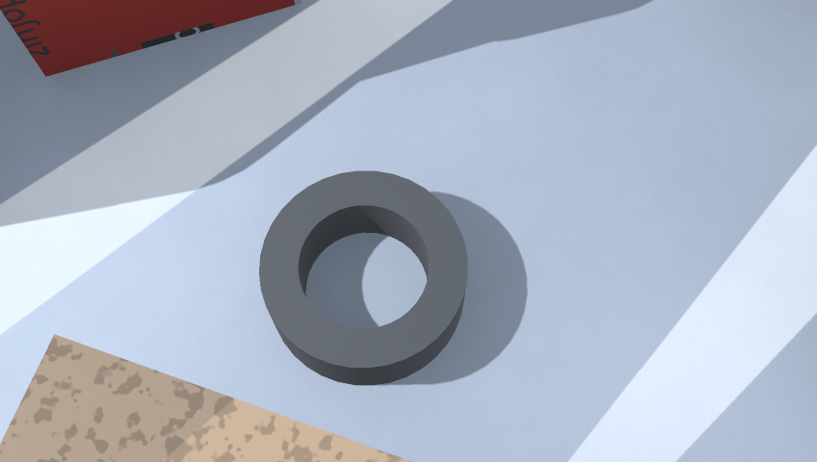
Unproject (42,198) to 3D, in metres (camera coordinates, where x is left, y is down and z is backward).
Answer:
(0.099, -0.009, -0.273)

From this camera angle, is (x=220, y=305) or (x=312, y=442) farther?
(x=220, y=305)

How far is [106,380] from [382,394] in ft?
0.415

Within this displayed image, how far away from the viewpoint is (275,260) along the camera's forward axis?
0.806 ft

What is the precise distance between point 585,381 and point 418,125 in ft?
0.275

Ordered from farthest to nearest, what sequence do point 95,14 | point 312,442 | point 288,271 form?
point 95,14, point 288,271, point 312,442

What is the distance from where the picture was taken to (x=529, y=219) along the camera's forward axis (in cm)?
27.0

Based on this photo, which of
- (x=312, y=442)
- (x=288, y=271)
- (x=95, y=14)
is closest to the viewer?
(x=312, y=442)

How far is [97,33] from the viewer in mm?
275

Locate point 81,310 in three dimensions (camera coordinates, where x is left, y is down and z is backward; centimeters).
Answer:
(8.5, 2.1, -26.1)

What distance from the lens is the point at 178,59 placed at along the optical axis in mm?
288

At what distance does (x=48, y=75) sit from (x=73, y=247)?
0.053 m

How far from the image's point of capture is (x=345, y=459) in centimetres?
12.9

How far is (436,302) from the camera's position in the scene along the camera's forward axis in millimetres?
241

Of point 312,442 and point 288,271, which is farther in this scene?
point 288,271

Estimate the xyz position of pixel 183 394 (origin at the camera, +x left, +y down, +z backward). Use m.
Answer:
(0.030, 0.021, -0.132)

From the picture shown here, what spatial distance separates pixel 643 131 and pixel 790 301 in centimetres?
6.0

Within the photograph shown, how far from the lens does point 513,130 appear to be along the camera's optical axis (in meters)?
0.279

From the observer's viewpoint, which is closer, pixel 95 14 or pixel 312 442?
pixel 312 442

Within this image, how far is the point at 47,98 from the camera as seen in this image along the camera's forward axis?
28.4 cm

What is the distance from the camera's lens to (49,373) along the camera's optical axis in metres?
0.133

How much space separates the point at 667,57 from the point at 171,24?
0.141 metres

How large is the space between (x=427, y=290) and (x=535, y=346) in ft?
0.115
